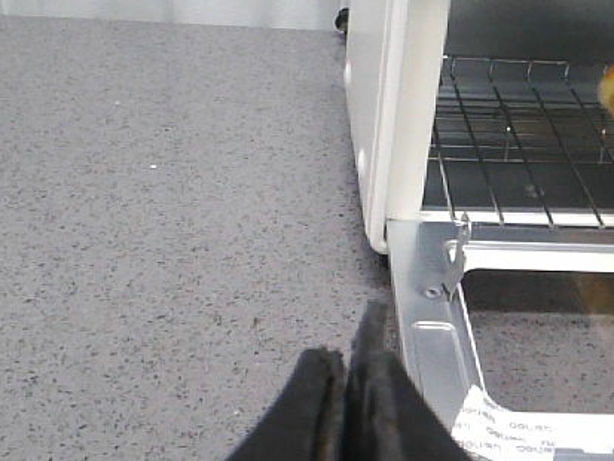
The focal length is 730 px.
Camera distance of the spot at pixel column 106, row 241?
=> 424 mm.
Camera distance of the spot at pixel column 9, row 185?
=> 471 mm.
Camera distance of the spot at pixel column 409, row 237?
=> 365 mm.
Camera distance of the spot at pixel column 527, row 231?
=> 369 mm.
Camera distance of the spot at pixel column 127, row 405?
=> 325 mm.
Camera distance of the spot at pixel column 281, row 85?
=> 612 mm.
